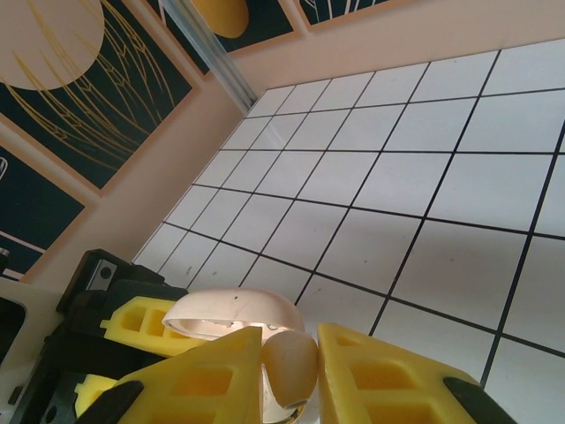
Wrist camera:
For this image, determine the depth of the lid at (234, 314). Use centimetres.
The lid at (234, 314) sits about 10.8 centimetres away.
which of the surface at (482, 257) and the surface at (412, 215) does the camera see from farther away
The surface at (412, 215) is the more distant one.
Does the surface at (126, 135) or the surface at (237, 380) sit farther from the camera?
The surface at (126, 135) is further away.
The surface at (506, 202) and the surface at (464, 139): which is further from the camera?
Looks like the surface at (464, 139).
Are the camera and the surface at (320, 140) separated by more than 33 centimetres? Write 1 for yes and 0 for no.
1
